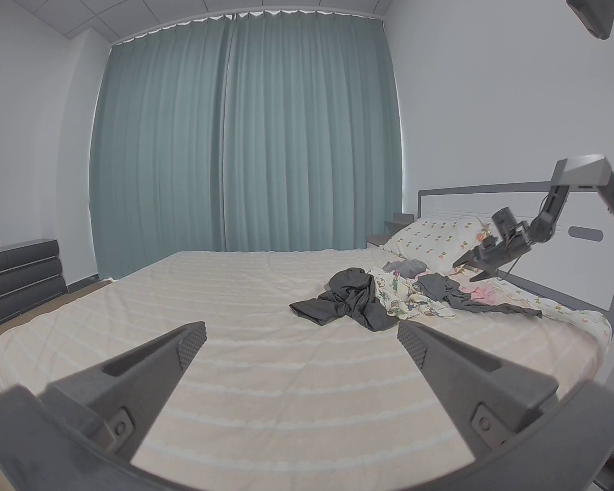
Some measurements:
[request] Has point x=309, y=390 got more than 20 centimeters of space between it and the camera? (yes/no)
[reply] yes
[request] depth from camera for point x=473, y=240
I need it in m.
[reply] about 0.884 meters
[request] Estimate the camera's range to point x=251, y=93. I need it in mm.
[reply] about 1520 millimeters
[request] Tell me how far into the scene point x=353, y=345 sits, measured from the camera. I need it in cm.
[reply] about 49.9 centimeters
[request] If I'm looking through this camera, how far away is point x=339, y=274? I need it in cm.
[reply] about 76.3 centimeters
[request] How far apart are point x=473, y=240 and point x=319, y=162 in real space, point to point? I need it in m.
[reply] about 1.323 meters
